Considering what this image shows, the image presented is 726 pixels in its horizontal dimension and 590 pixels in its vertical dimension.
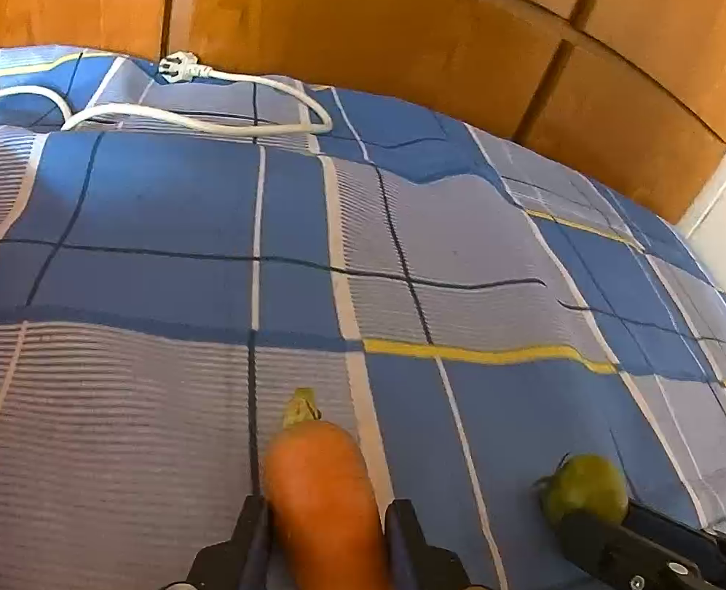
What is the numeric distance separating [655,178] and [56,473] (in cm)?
74.1

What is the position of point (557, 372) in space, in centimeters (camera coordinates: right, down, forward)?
(9.9, 3.5, 21.0)

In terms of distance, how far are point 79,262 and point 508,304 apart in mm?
216

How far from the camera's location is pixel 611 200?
0.471 metres

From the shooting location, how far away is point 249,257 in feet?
0.673

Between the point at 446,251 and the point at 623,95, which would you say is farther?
the point at 623,95

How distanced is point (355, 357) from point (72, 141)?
203 mm

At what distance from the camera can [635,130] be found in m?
0.496

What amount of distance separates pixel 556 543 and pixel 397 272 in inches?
5.85

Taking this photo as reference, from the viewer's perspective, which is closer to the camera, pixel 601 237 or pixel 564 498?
pixel 564 498

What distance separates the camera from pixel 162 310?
0.166 m

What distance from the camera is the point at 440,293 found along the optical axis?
8.99 inches

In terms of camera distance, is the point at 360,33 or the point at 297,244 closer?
the point at 297,244

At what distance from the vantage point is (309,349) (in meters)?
0.175

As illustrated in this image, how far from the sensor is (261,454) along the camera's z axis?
135 mm

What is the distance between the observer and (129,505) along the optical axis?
0.350ft

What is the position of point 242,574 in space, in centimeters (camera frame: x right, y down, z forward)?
(-2.3, 5.4, 7.3)
